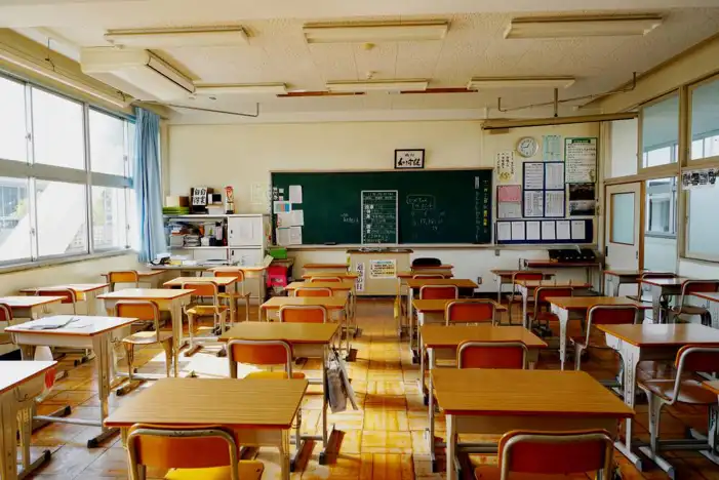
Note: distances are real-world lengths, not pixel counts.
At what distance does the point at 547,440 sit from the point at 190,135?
7.89 m

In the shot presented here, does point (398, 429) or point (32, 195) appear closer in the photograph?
point (398, 429)

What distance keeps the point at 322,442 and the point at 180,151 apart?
21.6 ft

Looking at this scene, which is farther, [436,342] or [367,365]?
[367,365]

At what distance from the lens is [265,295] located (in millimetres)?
7703

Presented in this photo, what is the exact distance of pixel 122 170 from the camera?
272 inches

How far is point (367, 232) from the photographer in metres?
8.00

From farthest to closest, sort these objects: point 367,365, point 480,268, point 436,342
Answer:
point 480,268, point 367,365, point 436,342

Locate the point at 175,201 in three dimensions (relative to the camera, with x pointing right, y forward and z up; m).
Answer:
(-3.03, 7.73, 0.64)

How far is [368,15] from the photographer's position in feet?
13.0

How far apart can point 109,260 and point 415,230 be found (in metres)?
4.65

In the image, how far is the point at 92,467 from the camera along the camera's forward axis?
8.58 feet

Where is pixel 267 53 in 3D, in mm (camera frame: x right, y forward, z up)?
(-1003, 5082, 2022)

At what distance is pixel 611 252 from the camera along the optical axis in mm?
7453

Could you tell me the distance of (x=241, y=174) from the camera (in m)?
8.05

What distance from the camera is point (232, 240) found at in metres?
7.62

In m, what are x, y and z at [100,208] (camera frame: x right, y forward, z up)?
(-3.55, 6.40, 0.43)

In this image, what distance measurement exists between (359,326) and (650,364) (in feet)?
10.8

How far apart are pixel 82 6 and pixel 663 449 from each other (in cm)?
498

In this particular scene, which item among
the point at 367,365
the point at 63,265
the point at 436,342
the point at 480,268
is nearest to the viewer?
the point at 436,342

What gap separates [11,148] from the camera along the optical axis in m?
4.77

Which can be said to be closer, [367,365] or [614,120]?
[367,365]

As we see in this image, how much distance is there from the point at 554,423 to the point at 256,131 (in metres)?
7.24
